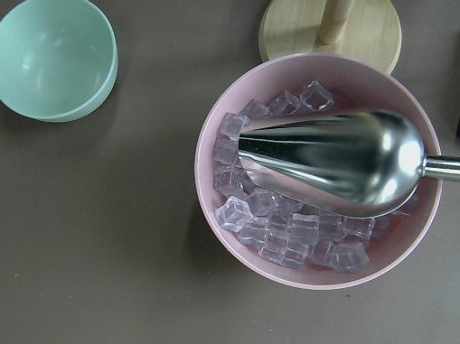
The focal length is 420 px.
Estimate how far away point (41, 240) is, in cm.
45.1
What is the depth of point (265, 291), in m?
0.425
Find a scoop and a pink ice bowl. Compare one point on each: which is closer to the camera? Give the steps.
Scoop: at (355, 164), depth ≈ 32.7 cm
Pink ice bowl: at (358, 85), depth ≈ 37.0 cm
Compare the depths: 32.7 < 37.0
Answer: scoop
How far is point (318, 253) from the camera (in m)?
0.369
